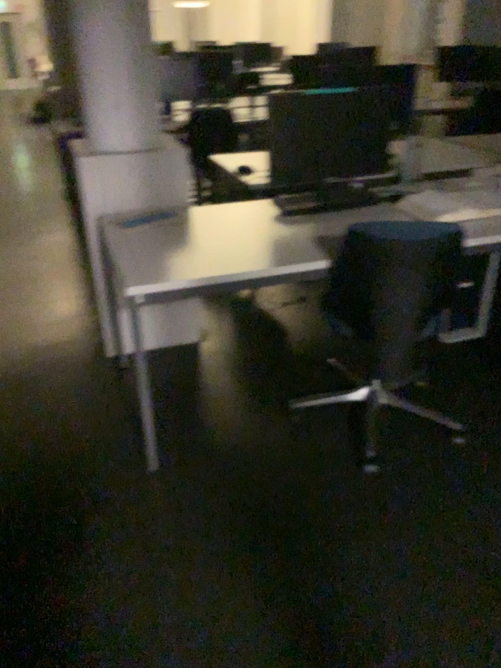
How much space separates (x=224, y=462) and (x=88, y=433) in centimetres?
57

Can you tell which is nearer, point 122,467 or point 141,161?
point 122,467

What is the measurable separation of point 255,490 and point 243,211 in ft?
3.71

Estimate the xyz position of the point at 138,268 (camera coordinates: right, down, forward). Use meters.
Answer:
(-0.35, -0.19, 1.80)

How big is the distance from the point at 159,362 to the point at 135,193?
2.61 ft

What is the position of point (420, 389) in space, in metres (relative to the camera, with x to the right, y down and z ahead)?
(0.70, 0.25, 2.31)

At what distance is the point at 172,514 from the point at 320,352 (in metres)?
1.19

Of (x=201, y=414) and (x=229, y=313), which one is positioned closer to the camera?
(x=201, y=414)

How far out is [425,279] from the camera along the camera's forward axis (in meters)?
1.77

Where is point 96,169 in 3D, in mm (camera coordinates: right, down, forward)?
(-651, -669, 2396)

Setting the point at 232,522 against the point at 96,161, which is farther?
the point at 96,161

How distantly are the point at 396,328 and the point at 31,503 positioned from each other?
1.36 m

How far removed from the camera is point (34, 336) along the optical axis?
2.95 m

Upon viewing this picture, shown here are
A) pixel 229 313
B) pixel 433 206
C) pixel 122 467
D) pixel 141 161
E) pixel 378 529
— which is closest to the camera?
pixel 378 529

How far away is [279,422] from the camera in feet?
7.46

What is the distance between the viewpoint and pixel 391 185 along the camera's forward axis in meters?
2.50

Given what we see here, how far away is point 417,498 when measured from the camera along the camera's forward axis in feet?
6.19

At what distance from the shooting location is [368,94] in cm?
236

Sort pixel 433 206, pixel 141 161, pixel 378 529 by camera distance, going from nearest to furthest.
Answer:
pixel 378 529 < pixel 433 206 < pixel 141 161

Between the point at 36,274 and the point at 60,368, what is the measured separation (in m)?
1.31

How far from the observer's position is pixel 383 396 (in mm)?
2164

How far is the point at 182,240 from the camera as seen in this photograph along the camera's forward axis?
2.06 m

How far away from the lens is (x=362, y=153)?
2436mm
